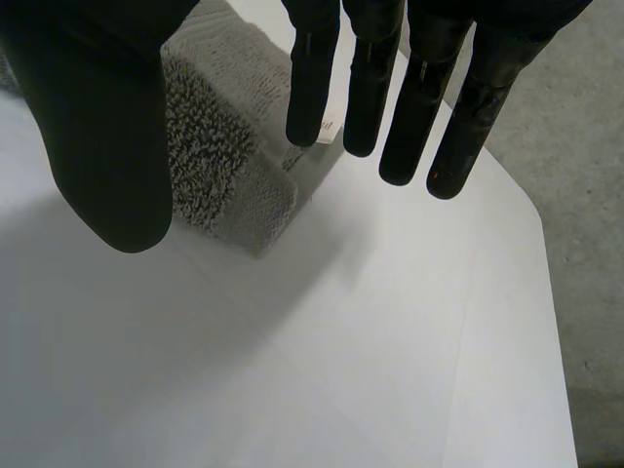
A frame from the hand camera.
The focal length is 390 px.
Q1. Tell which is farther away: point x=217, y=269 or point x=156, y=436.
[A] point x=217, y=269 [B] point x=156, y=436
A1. [A]

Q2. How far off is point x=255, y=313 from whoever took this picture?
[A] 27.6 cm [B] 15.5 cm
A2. [B]

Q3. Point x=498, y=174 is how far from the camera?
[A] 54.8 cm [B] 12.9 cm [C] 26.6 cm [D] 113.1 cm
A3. [A]

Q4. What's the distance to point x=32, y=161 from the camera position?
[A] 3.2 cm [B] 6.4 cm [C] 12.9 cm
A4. [C]

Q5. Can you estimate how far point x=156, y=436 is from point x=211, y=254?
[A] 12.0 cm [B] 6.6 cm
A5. [B]

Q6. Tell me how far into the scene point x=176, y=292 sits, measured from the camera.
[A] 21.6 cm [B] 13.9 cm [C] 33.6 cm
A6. [B]

